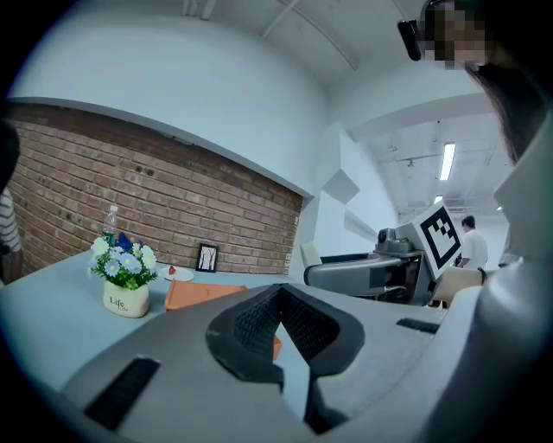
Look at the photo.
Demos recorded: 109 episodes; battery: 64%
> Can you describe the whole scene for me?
A wide-angle camera looks past a dark gripper at a light-coloured table holding a pot of blue and white flowers, a flat orange item, a plate and a small black-framed picture. A brick wall with white above it runs behind the table. On the right are a device with a black-and-white square marker, someone close to the camera, and a person in a white top further back.
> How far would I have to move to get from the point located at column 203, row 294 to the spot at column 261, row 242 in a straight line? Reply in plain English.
~0.597m
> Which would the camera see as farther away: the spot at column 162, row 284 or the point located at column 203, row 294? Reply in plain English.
The spot at column 162, row 284, I'd say.
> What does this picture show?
A fisheye view over a dark gripper shows a pale table with a pot of artificial-looking flowers, an orange item and a small framed picture in front of a brick wall.
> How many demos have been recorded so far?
109 episodes
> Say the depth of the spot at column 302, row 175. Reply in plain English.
Maybe 0.954m.
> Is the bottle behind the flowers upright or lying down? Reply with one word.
Upright
